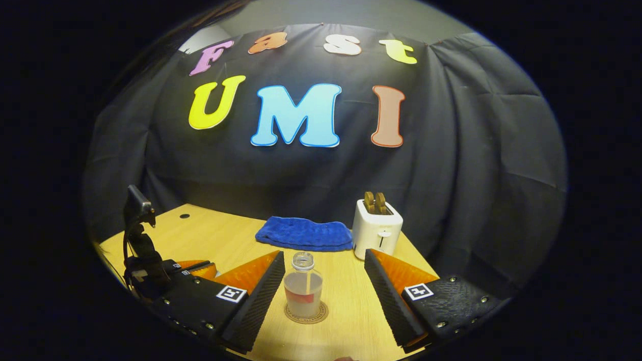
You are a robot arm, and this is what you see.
Give me the direct distance from the surface at (322, 260) to the surface at (333, 137).
18.3 inches
Give the depth of the surface at (353, 265) relative to the camera.
15.3 inches
Which is nearer to the camera, would you say: the surface at (285, 300) or the surface at (322, 260)?
the surface at (285, 300)
I want to know how far the surface at (355, 161) is from the camera.
22.7 inches
The surface at (370, 97) is how far from the camera?
22.0 inches
For this image, determine the depth of the surface at (333, 137).
22.2 inches
From this vantage point, how far off is the surface at (429, 129)?
21.4 inches
